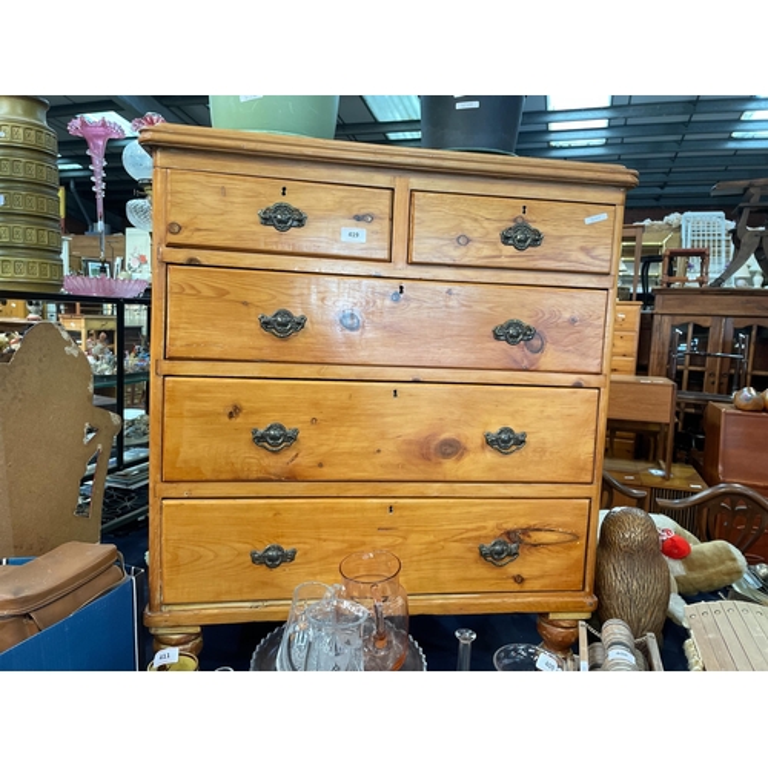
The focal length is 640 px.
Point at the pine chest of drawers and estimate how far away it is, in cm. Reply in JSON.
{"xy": [377, 374], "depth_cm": 122.5}
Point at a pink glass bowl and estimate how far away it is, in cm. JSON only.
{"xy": [103, 286], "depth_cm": 184.3}
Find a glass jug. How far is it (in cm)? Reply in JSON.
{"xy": [380, 605], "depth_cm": 119.1}
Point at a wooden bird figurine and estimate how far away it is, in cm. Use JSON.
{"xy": [632, 572], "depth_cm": 136.6}
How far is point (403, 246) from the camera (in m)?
1.203
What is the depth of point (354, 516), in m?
1.248
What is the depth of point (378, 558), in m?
1.251
